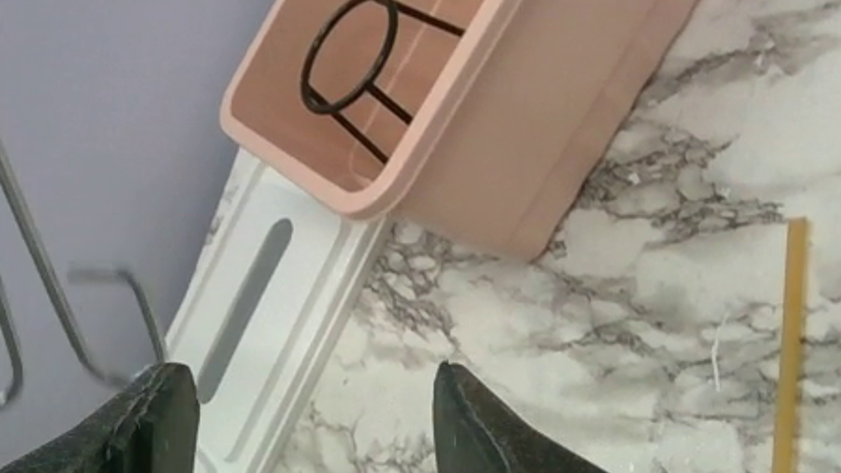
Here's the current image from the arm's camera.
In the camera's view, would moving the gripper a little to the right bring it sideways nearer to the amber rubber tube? Yes
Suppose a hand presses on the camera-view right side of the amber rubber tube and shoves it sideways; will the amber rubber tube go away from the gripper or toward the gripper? Toward the gripper
